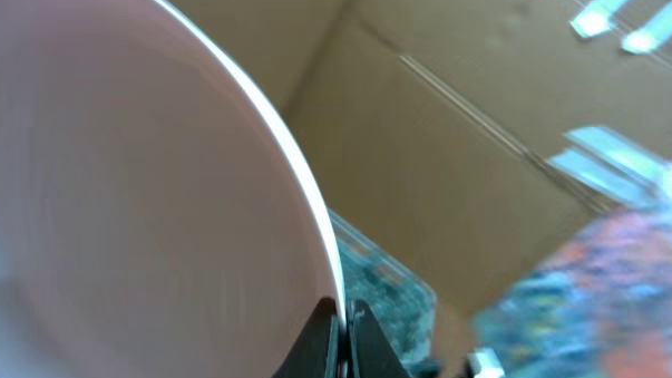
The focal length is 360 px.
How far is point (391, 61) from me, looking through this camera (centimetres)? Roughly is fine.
91cm
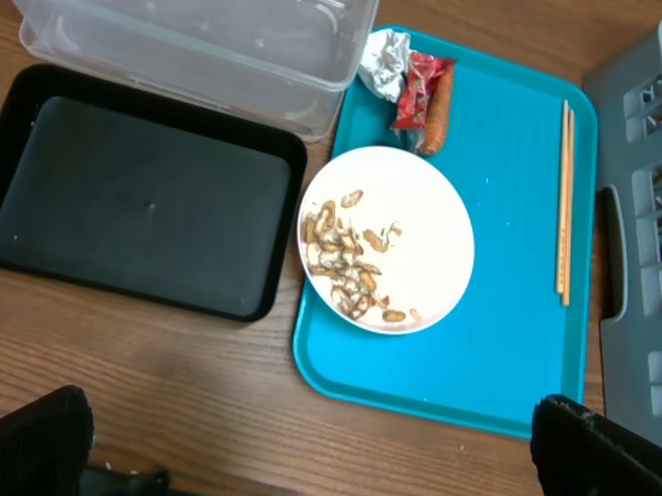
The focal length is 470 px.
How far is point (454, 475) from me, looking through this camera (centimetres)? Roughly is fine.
44cm
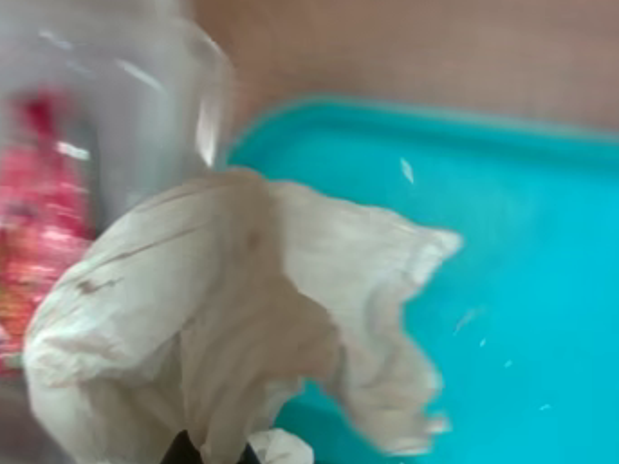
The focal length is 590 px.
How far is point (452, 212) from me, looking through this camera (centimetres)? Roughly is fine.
29cm
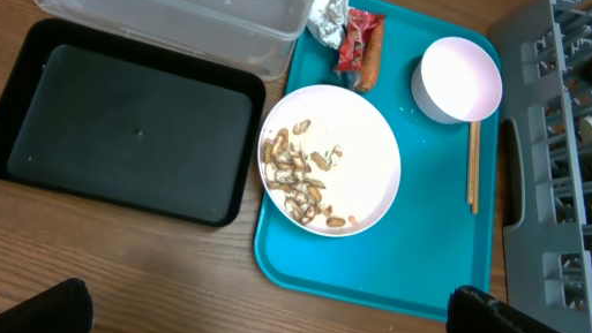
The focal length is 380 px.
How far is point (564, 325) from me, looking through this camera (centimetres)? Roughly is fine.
42cm
